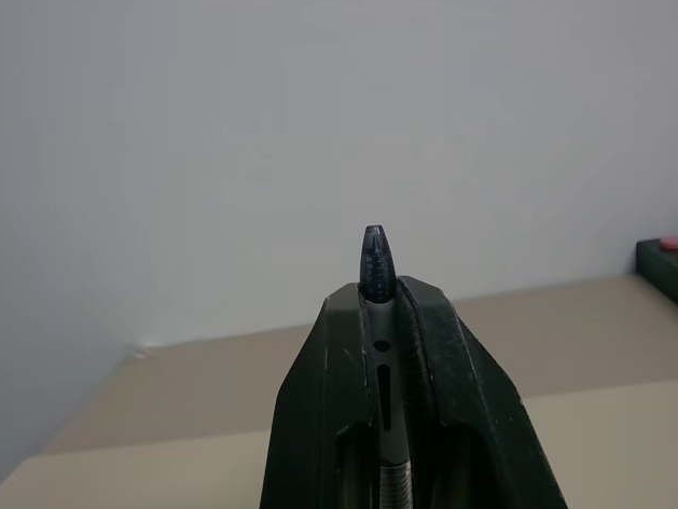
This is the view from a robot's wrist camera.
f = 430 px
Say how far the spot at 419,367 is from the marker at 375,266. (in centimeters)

3.0

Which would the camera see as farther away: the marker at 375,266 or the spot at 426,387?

marker at 375,266

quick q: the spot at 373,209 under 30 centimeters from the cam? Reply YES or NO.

NO

